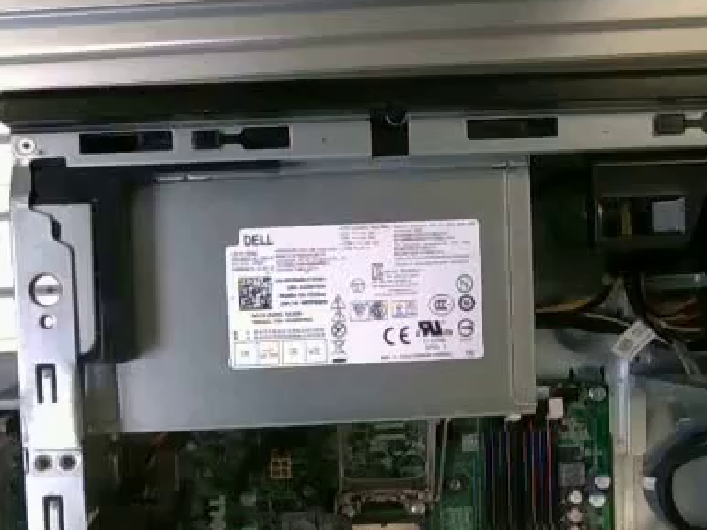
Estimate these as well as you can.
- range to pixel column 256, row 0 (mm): 381
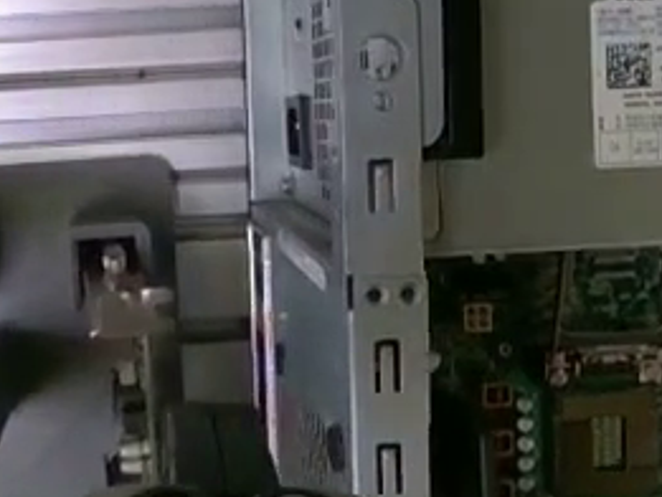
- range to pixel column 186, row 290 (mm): 381
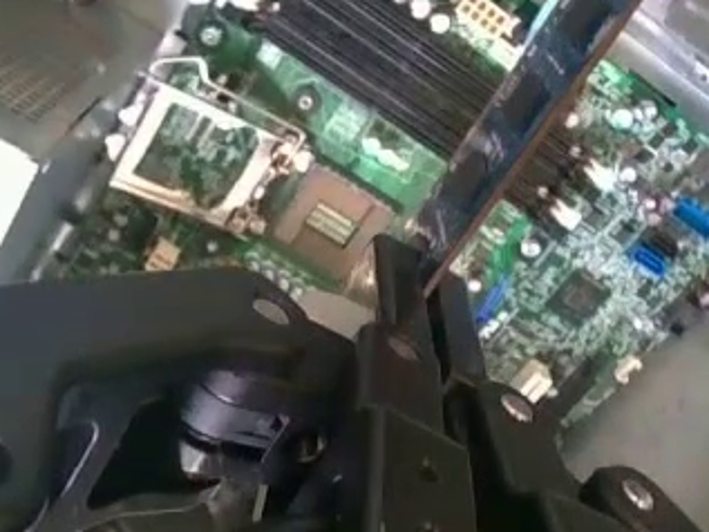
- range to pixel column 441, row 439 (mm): 98
